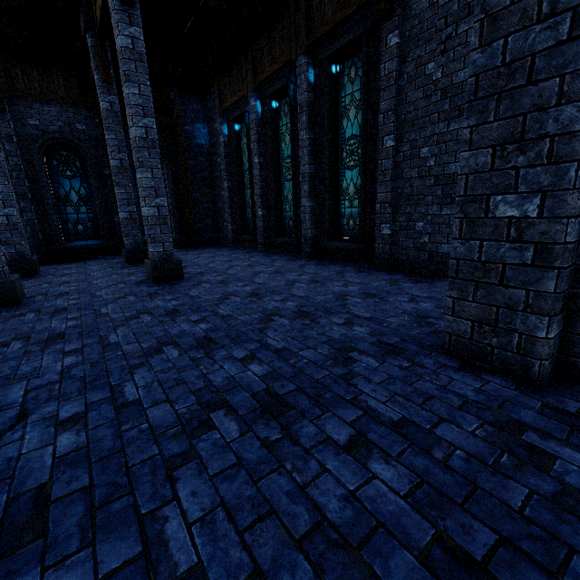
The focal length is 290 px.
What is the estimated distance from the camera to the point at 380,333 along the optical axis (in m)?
3.54

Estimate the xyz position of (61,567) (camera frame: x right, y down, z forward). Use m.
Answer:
(-1.00, 1.21, 1.26)

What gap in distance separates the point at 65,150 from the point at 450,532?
15686 millimetres

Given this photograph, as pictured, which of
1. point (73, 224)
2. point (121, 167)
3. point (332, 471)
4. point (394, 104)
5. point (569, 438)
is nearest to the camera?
point (332, 471)

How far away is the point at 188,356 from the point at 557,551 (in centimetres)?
298

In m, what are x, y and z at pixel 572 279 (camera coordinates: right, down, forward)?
(2.24, -0.08, 2.30)

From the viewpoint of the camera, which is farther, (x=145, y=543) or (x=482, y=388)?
(x=482, y=388)

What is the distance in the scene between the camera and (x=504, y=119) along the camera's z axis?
224 centimetres

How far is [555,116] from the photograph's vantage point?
2.01 metres

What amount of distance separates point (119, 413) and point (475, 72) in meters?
3.92

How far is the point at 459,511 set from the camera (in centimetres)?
142

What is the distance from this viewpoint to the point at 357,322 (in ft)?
12.8

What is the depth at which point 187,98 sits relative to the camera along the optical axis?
13.5 metres

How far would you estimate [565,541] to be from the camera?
1280mm

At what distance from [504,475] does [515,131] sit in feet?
7.75

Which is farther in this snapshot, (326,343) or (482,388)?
(326,343)

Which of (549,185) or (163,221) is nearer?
(549,185)

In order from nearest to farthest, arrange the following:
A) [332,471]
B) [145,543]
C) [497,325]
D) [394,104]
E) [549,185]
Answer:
[145,543]
[332,471]
[549,185]
[497,325]
[394,104]

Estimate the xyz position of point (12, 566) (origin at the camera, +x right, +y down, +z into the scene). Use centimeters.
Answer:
(-122, 122, 128)

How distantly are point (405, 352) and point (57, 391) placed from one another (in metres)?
3.36

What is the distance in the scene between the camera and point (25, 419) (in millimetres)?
2246

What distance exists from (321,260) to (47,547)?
8.30m

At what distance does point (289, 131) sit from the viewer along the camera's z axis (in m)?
10.0
